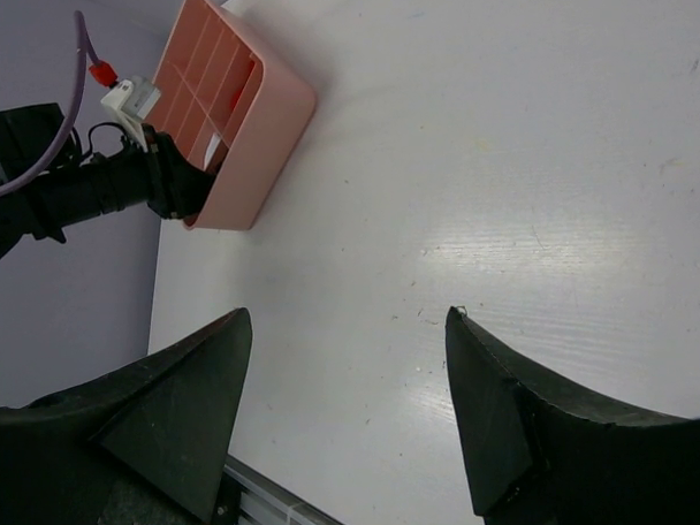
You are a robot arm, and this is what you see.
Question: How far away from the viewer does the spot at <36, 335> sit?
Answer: 29.9 inches.

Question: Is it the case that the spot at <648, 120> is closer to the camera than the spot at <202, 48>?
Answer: Yes.

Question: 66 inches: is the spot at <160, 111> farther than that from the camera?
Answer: No.

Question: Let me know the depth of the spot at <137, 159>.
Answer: 19.9 inches.

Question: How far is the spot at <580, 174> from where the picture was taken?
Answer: 12.8 inches.

